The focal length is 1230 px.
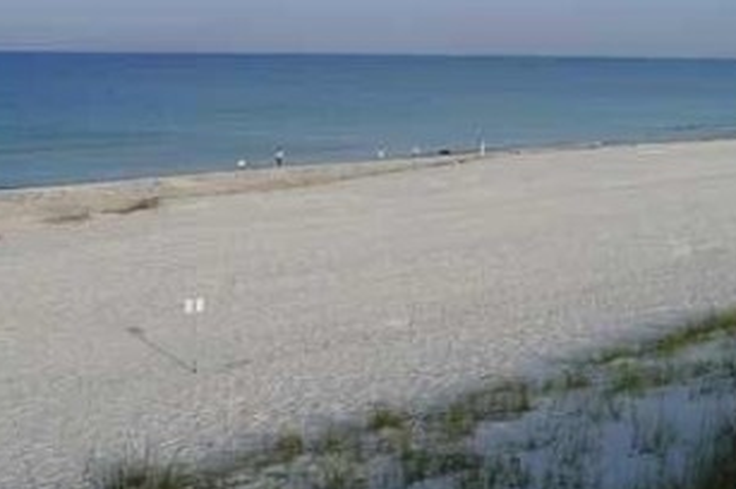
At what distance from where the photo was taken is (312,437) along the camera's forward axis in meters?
8.83

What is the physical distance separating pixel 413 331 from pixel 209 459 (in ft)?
14.9

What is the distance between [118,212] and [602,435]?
759 inches

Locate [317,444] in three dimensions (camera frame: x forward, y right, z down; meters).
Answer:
(8.49, -0.35, 1.38)

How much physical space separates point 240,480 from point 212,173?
29368 millimetres

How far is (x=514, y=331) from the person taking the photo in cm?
1240

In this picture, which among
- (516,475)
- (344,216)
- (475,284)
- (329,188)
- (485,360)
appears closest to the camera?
(516,475)

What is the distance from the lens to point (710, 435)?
7.07 metres

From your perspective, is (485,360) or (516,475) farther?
(485,360)

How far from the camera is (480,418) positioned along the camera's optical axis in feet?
28.0

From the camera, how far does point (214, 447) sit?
889 cm

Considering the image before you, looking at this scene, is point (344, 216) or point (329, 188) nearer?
point (344, 216)

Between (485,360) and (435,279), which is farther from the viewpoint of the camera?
(435,279)

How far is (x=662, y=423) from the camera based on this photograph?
755 cm

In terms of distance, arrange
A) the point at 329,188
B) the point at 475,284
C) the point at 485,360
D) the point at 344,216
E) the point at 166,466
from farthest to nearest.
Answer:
1. the point at 329,188
2. the point at 344,216
3. the point at 475,284
4. the point at 485,360
5. the point at 166,466

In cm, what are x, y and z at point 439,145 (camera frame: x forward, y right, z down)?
(4931, 287, -398)

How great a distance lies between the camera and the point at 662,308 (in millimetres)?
13100

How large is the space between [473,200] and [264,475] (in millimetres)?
18836

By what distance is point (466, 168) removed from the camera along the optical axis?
34.1m

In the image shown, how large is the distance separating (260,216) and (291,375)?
13052 mm

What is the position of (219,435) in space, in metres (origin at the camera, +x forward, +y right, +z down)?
(9.22, -1.11, 1.43)

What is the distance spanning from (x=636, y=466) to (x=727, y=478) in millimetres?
929

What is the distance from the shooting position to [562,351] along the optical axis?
11.4 meters
